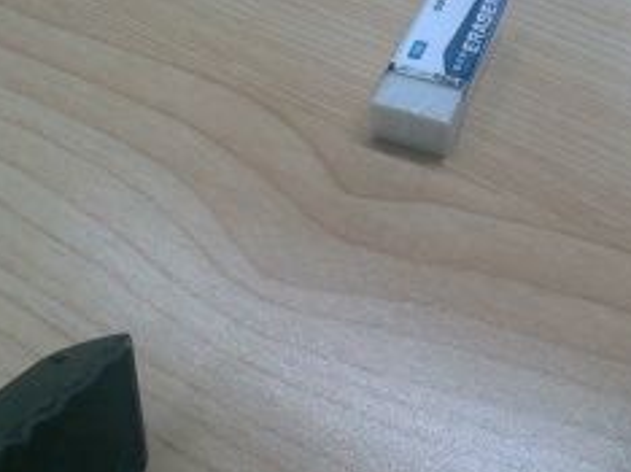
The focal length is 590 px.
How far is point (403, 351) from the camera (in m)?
0.105
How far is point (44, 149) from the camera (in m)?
0.127
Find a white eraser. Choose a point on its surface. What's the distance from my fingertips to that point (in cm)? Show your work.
Where the fingertips would meet: pixel (422, 354), depth ≈ 11.2 cm
White eraser: pixel (422, 95), depth ≈ 11.9 cm
Ahead = object depth - fingertip depth = 11.9 - 11.2 = 0.7 cm
Right of the fingertips ≈ 0.0 cm
Down from the fingertips ≈ -5.2 cm
Distance = √(ahead² + right² + down²) = √(0.7² + 0.0² + (-5.2)²) = 5.2 cm
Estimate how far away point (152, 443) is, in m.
0.098
